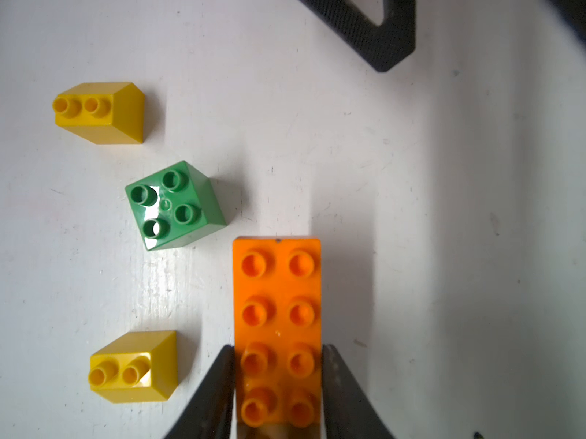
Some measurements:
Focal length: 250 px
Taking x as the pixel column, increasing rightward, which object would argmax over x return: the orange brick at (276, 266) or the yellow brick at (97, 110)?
the orange brick
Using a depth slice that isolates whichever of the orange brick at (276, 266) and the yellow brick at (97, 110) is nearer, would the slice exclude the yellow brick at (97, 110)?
yes
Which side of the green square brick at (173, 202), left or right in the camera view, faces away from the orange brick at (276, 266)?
left
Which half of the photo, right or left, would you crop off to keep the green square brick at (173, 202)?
right
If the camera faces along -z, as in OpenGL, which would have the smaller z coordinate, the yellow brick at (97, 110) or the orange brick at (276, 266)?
the yellow brick
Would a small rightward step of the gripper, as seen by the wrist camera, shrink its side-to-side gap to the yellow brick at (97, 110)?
no
